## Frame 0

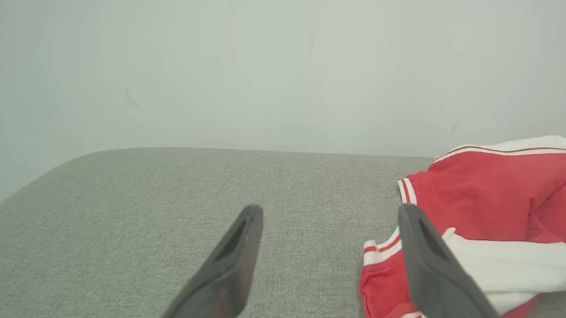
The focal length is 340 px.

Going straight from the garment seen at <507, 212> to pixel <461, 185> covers 5.8 centimeters.
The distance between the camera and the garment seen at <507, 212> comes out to 24.4 centimeters.
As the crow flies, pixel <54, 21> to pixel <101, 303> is 55.7 centimeters.
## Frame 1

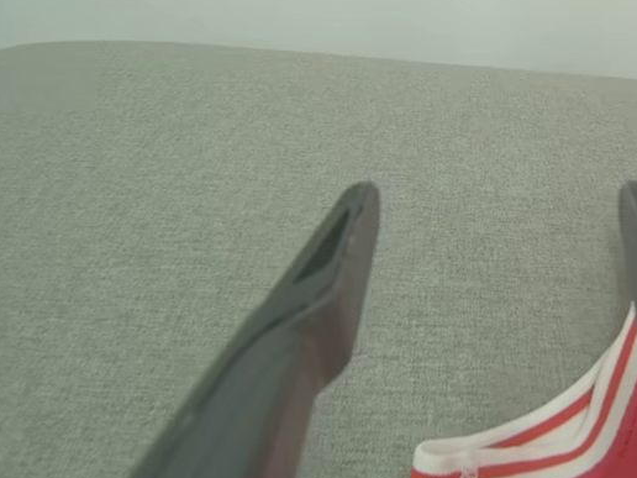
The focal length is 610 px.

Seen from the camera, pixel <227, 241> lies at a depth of 27.1 centimeters.
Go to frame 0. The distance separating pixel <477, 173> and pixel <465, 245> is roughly 11.4 centimeters.
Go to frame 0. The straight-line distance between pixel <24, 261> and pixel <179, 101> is 40.6 centimeters.
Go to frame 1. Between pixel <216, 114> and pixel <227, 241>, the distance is 11.9 centimeters.
